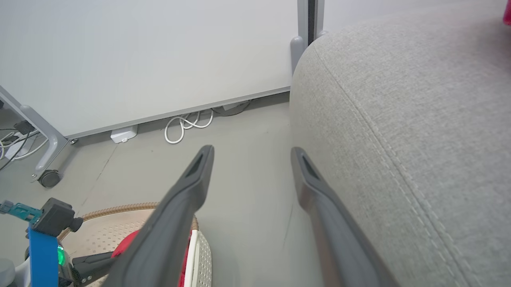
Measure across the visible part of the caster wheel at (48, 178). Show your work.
Physical size ≈ 6.8 cm
Endpoints: (42, 185), (57, 170)
Apparent size = √((57 - 42)² + (185 - 170)²) = 21 px
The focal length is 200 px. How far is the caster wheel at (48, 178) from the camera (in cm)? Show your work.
Distance = focal length · physical size / apparent size = 200 · 6.8 / 21 = 64.8 cm
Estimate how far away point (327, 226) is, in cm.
6.5
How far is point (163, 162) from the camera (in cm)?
65.6
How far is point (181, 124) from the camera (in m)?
0.771
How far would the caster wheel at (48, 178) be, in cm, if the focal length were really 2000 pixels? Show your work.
Distance = focal length · physical size / apparent size = 2000 · 6.8 / 21 = 647.6 cm
